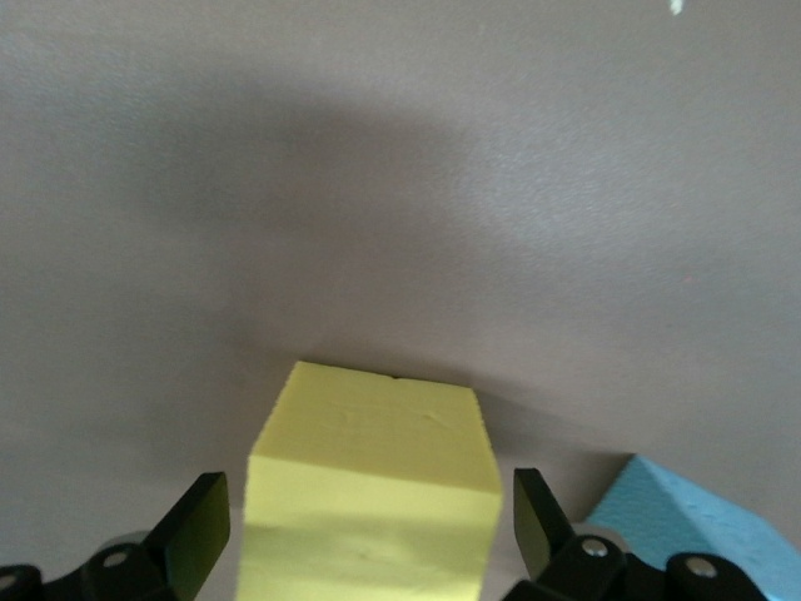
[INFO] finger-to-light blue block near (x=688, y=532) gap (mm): 99
